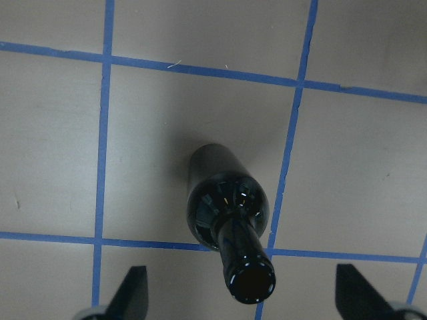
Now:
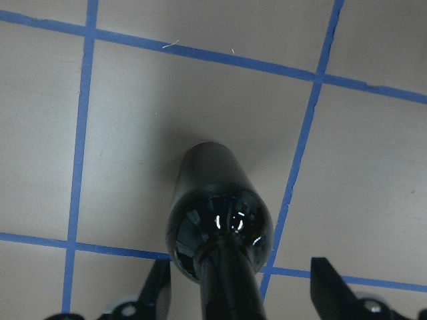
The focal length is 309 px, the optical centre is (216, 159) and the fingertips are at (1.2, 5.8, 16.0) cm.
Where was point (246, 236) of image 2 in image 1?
[249, 209]
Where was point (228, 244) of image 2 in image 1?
[235, 213]
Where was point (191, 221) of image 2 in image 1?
[205, 203]
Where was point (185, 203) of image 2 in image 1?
[199, 190]
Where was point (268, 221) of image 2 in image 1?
[265, 201]
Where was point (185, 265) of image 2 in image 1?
[204, 236]
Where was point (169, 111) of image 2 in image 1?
[177, 120]
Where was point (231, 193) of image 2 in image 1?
[234, 179]
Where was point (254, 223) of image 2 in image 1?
[254, 201]
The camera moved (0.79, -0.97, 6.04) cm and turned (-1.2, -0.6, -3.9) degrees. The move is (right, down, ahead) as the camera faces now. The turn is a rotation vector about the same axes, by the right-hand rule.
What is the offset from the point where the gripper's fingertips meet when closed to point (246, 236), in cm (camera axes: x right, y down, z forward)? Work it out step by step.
Same point in image 1: (249, 209)
Lens distortion: small
Corrected for the turn = (249, 209) rotated by (1.2, 0.6, 3.9) degrees = (249, 205)
Disparity in y = 205 - 236 = -31 px
Pixels from centre = 205 - 159 = 46 px
Depth = (focal length * move down - pixels from centre * move ahead) / disparity = (309 * (-0.97) - 46 * 6.04) / (-31) = (-299.73 - 277.84) / (-31) = -577.57 / (-31) = 18.6 cm
Right of the camera = (x - centre x) * depth / focal length = (246 - 216) * 18.6 / 309 = 1.8 cm
Down from the camera = (y - centre y) * depth / focal length = (236 - 159) * 18.6 / 309 = 4.6 cm
Offset = (right, down, depth) - fingertips = (1.8, 4.6, 18.6) - (1.2, 5.8, 16.0) = (0.6, -1.2, 2.6) cm
Between the fingers? no
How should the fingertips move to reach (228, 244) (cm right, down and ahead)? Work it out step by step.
Same point in image 1: (235, 213)
Lens distortion: small
Corrected for the turn = (235, 213) rotated by (1.2, 0.6, 3.9) degrees = (235, 208)
Disparity in y = 208 - 244 = -36 px
Pixels from centre = 208 - 159 = 49 px
Depth = (focal length * move down - pixels from centre * move ahead) / disparity = (309 * (-0.97) - 49 * 6.04) / (-36) = (-299.73 - 295.96) / (-36) = -595.69 / (-36) = 16.5 cm
Right of the camera = (x - centre x) * depth / focal length = (228 - 216) * 16.5 / 309 = 0.6 cm
Down from the camera = (y - centre y) * depth / focal length = (244 - 159) * 16.5 / 309 = 4.5 cm
Offset = (right, down, depth) - fingertips = (0.6, 4.5, 16.5) - (1.2, 5.8, 16.0) = (-0.6, -1.3, 0.5) cm
Between the fingers? maybe
